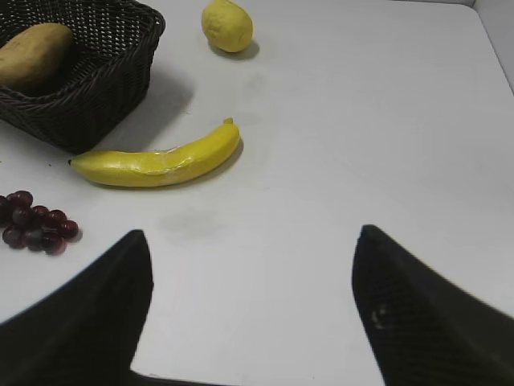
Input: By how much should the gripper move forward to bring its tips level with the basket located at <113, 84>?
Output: 28.4cm.
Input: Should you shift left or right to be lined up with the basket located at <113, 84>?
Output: Left.
